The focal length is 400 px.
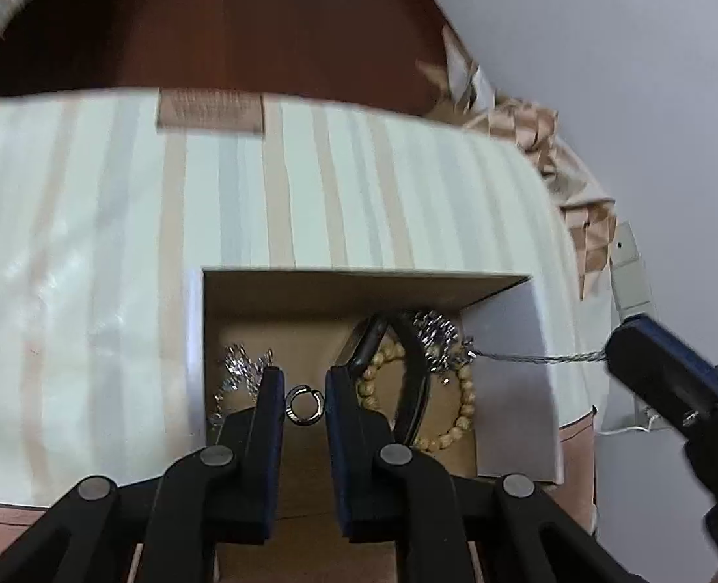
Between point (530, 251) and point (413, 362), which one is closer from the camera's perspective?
point (413, 362)

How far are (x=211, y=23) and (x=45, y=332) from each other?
99.4 cm

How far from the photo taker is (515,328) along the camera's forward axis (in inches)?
8.56

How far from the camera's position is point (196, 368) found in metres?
0.13

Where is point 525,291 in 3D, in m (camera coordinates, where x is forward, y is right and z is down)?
(0.210, 0.094, 0.001)

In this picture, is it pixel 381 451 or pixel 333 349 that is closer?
pixel 381 451

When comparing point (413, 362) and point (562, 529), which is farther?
point (413, 362)

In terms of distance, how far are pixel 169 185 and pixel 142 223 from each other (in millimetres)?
30

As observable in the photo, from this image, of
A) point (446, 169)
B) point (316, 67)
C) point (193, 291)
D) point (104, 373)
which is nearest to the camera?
point (193, 291)

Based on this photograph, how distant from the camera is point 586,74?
713 millimetres

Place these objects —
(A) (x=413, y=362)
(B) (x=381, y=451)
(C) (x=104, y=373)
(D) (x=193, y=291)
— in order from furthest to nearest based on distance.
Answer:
(A) (x=413, y=362) → (C) (x=104, y=373) → (D) (x=193, y=291) → (B) (x=381, y=451)

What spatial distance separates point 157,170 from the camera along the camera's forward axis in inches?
8.25

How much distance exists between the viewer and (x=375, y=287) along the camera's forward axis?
187 mm

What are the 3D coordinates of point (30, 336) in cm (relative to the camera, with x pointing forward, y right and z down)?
(15.5, -16.9, 2.6)

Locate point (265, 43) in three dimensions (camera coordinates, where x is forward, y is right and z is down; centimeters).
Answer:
(85.5, -22.0, -63.2)

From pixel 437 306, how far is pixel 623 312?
2.354 feet

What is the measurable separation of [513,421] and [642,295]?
2.255 feet

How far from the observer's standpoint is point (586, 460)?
0.949ft

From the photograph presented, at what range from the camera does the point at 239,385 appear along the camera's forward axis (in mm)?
196

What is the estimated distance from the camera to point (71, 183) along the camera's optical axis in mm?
184

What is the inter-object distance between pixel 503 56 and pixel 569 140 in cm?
33.9

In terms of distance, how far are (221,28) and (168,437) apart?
1.02 meters

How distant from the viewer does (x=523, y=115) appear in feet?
2.13
